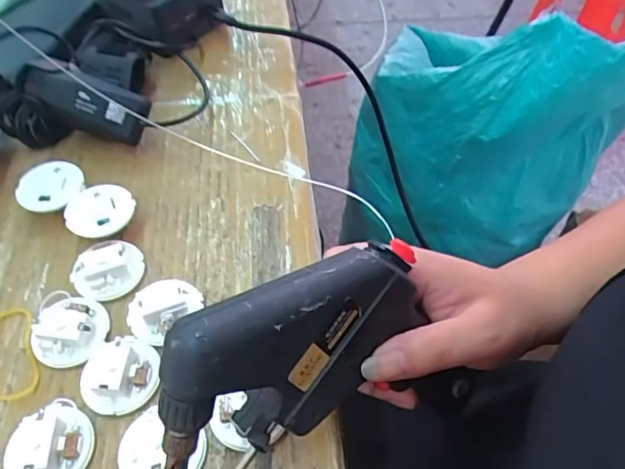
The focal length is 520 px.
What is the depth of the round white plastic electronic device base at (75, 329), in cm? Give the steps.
Edges: (31, 329), (110, 329)
Real size: about 4.1 cm
Apparent size = 110 - 31 = 79 px
Distance from the camera = focal length * real size / apparent size = 520 * 4.1 / 79 = 27.0 cm
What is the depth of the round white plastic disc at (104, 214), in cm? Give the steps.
Edges: (63, 211), (134, 211)
Real size: about 4.3 cm
Apparent size = 134 - 63 = 71 px
Distance from the camera = focal length * real size / apparent size = 520 * 4.3 / 71 = 31.5 cm
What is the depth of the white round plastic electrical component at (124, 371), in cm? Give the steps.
Edges: (118, 336), (118, 416)
Real size: about 3.9 cm
Apparent size = 416 - 336 = 80 px
Distance from the camera = focal length * real size / apparent size = 520 * 3.9 / 80 = 25.4 cm
